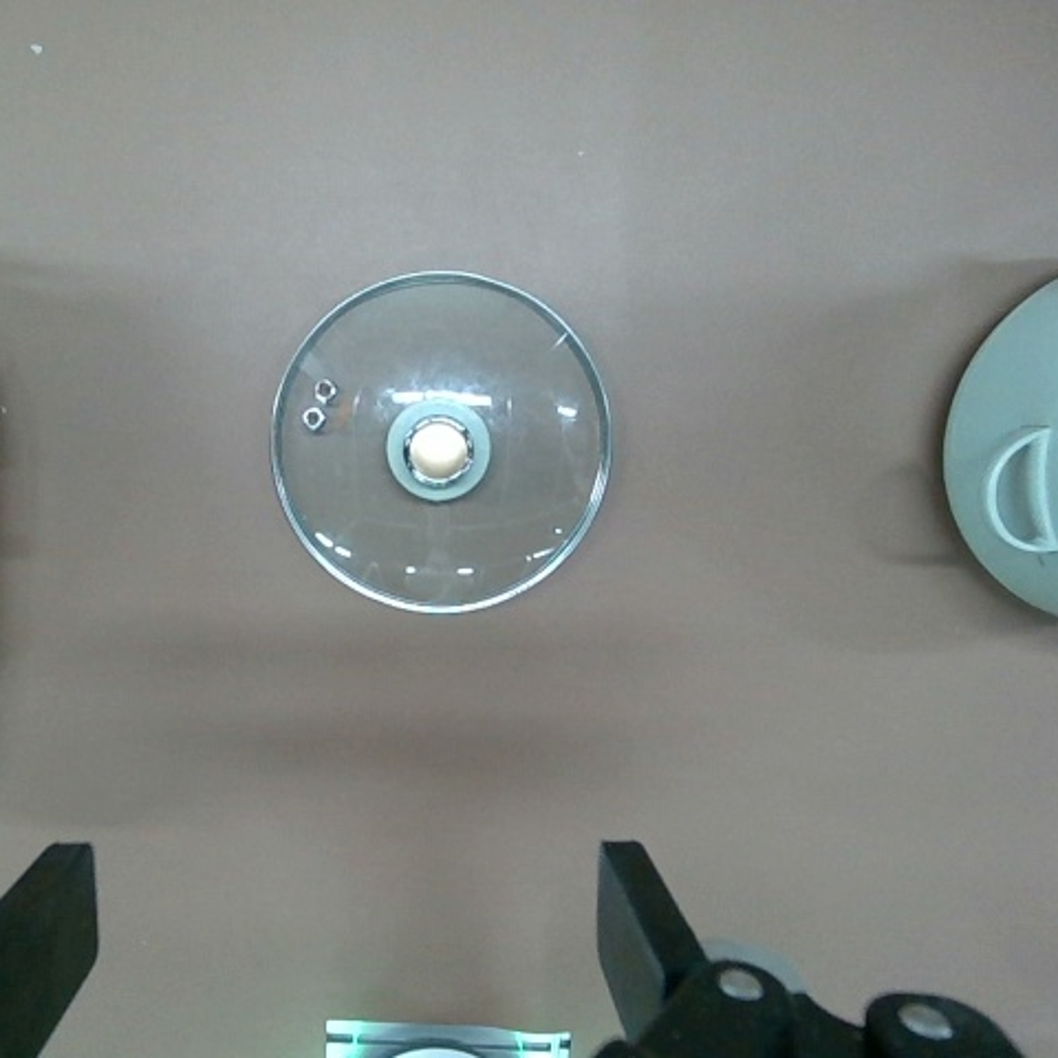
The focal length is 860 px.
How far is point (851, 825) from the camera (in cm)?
63.9
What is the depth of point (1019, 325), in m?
0.542
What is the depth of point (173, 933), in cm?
66.8
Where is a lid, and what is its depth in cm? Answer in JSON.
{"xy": [444, 450], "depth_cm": 57.8}
